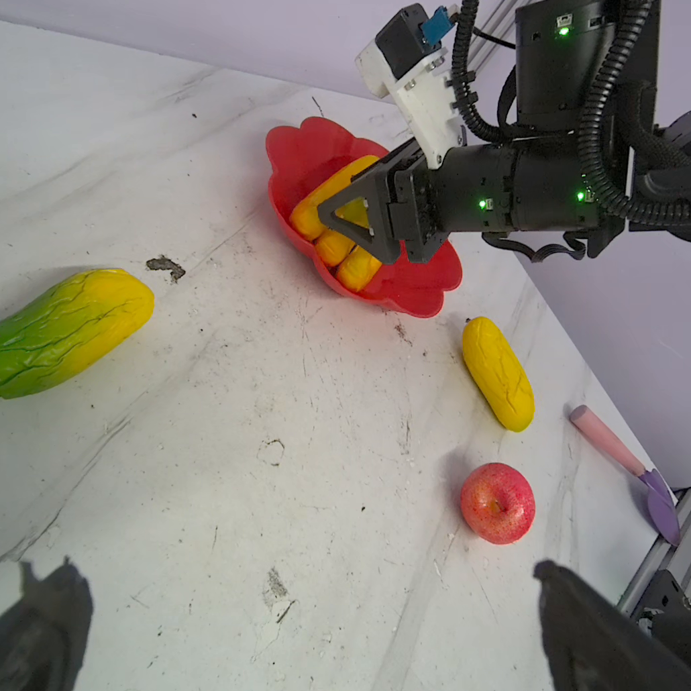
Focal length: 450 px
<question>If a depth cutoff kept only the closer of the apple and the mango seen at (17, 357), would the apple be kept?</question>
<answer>no</answer>
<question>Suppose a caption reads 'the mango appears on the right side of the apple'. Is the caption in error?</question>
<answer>yes</answer>
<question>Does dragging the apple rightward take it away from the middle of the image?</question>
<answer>yes</answer>
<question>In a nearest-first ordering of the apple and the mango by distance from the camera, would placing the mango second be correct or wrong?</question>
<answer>wrong</answer>
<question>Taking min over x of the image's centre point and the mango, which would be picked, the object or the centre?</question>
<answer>the object</answer>
